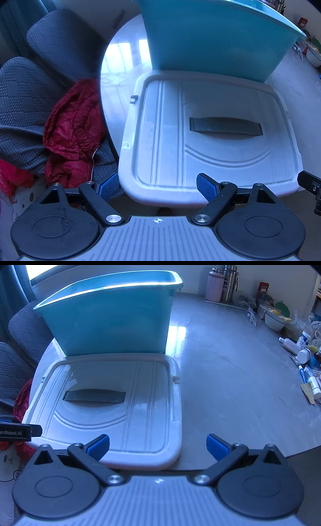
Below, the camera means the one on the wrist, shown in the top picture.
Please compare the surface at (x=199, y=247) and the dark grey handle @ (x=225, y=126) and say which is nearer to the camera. The surface at (x=199, y=247).
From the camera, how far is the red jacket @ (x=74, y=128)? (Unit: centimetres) Roughly 52.6cm.
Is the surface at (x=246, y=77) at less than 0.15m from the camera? No.
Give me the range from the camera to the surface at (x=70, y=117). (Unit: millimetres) Roughly 534mm.
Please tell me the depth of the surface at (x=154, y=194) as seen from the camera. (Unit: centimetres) Roughly 17.8cm.
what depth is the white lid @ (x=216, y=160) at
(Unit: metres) Roughly 0.199m.
